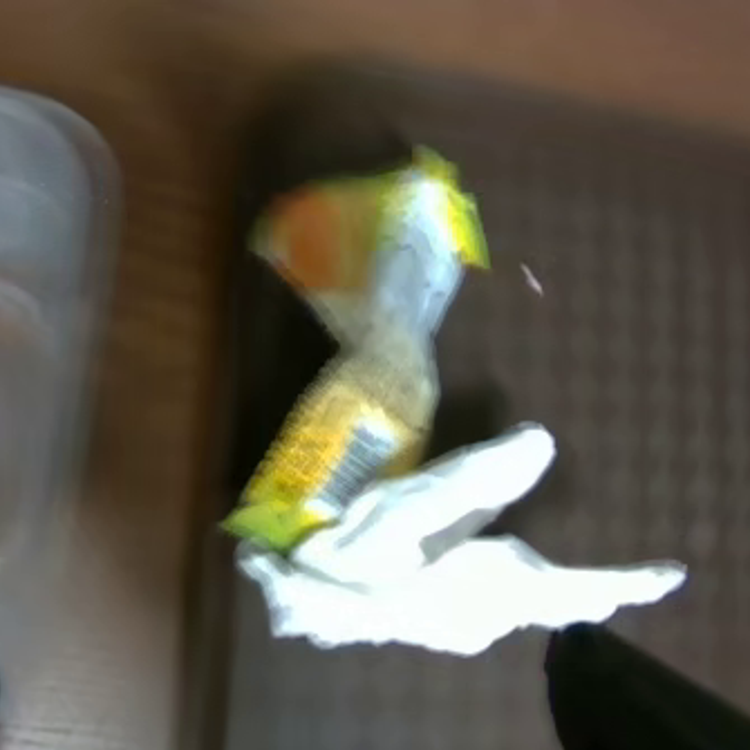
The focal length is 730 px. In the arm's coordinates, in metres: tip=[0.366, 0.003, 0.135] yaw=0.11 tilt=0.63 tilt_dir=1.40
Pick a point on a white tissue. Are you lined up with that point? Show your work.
White tissue: at (390, 578)
Going straight down, the gripper lands at: (178, 569)
Offset right in the image ≈ 0.063 m
Offset up in the image ≈ -0.001 m
Image right, in the arm's axes = (cos(yaw), sin(yaw)) = (cos(0.11), sin(0.11)) = (0.994, 0.110)
Image up, in the arm's axes = (-sin(yaw), cos(yaw)) = (-0.110, 0.994)
Move = offset right × image right + offset up × image up = 0.063 × (0.994, 0.110) + (-0.001) × (-0.110, 0.994) = (0.063, 0.006) m
Goal = tip + move = (0.366, 0.003) + (0.063, 0.006) = (0.429, 0.009) m
Distance to move = √(0.063² + 0.006²) = 0.063 m
Lined up (within 0.02 m)? 0.063 ≥ 0.02, so no
